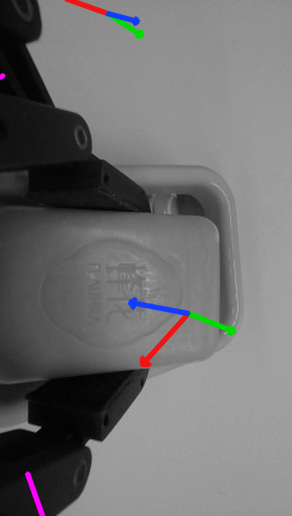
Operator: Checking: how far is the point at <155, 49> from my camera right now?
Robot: About 138 mm
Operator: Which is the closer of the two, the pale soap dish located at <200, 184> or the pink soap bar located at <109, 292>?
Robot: The pink soap bar
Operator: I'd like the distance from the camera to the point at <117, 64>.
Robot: About 130 mm
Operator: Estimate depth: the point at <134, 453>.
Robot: About 142 mm
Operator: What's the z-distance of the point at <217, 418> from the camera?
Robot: About 164 mm
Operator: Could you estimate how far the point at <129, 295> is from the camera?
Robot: About 78 mm
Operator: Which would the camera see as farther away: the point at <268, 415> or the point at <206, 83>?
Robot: The point at <268, 415>
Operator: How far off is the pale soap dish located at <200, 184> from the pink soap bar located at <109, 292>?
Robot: About 68 mm
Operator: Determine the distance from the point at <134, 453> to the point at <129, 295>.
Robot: About 115 mm
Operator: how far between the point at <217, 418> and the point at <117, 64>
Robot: About 208 mm
